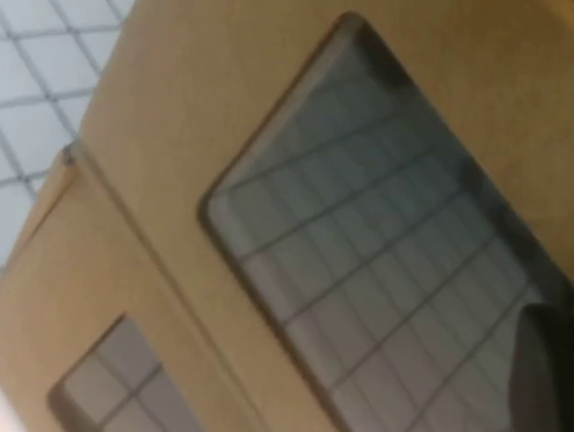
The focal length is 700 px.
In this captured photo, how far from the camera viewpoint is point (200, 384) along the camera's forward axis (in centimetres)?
21.5

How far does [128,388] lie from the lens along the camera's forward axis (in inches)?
10.01

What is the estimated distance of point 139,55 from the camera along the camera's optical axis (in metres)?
0.181

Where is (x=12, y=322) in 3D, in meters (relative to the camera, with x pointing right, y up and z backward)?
(-0.112, -0.044, -0.291)

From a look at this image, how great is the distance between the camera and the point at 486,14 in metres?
0.115

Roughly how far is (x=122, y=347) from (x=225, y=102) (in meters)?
0.115

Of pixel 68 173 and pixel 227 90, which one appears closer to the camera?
pixel 227 90

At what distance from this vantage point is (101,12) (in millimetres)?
506

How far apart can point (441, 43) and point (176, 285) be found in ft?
0.373

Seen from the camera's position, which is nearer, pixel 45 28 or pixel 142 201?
pixel 142 201

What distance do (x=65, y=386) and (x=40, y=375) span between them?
14 millimetres

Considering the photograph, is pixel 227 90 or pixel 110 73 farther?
pixel 110 73

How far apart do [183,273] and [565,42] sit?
126mm

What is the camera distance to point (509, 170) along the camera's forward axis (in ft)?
0.394

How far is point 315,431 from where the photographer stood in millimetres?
182

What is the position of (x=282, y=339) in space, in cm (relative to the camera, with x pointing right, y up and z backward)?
(-0.1, -3.2, -18.2)

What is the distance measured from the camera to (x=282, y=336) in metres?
0.182

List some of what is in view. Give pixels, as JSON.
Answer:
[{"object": "window", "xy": [401, 236]}]
